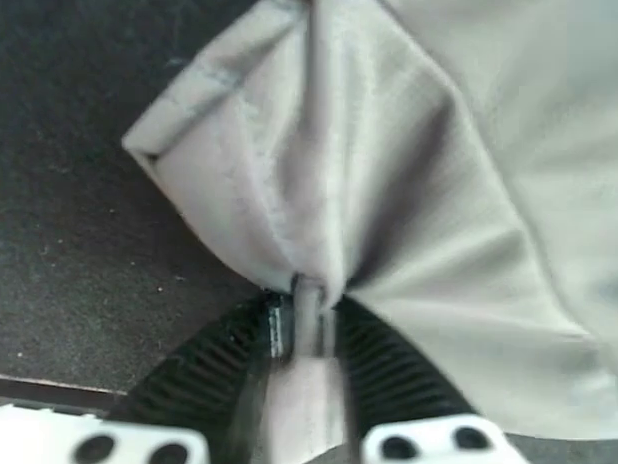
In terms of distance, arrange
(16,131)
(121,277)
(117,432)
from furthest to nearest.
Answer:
(121,277) → (16,131) → (117,432)

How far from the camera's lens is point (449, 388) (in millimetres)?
91

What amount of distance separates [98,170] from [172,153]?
0.82 inches

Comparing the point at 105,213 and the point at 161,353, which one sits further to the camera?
the point at 161,353

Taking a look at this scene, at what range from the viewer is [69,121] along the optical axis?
0.10 meters

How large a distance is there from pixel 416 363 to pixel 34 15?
104 millimetres

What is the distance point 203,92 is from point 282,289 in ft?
0.17

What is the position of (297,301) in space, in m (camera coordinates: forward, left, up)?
(0.117, 0.003, -0.018)

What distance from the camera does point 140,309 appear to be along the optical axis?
0.14 m

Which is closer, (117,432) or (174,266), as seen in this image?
(117,432)

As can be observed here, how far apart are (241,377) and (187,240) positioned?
37 millimetres

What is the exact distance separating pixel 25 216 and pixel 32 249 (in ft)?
0.04

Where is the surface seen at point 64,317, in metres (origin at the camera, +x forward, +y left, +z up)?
(0.141, 0.075, -0.026)

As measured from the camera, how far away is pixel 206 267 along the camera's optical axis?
117 millimetres

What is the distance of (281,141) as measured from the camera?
9.8 centimetres

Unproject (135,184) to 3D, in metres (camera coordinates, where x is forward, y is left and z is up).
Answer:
(0.106, 0.041, 0.011)

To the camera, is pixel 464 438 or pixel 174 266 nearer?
pixel 464 438

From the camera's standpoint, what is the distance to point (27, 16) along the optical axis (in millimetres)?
87

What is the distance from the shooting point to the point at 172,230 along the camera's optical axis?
0.11m

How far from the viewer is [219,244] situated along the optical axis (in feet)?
0.37

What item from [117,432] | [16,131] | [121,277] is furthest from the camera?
[121,277]

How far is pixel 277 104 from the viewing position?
0.09 m

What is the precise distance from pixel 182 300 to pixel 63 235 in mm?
35
